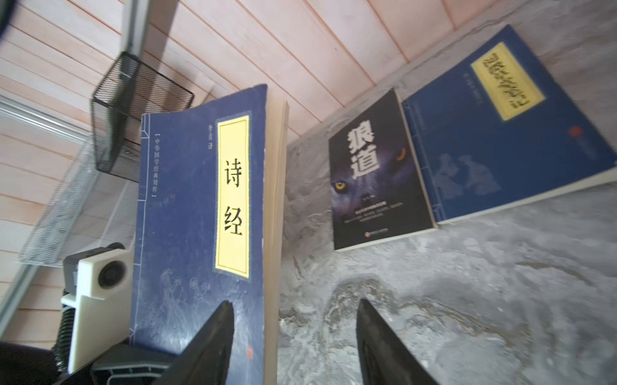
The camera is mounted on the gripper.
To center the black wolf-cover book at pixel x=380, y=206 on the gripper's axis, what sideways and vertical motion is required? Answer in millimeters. Right by 115mm, down by 66mm
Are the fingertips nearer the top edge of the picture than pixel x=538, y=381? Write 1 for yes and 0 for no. 1
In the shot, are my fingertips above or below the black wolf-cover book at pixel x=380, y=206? Below
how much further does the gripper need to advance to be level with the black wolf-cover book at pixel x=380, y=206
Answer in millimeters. About 199mm
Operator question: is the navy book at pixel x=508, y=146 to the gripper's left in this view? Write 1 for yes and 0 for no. 0
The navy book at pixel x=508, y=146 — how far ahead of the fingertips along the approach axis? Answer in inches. About 5.7in
